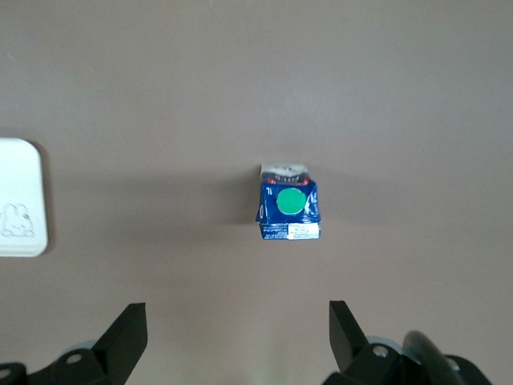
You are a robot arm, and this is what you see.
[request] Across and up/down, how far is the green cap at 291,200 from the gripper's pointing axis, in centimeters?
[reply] 5.4 right, 2.5 up
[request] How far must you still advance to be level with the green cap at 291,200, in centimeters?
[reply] 22.5
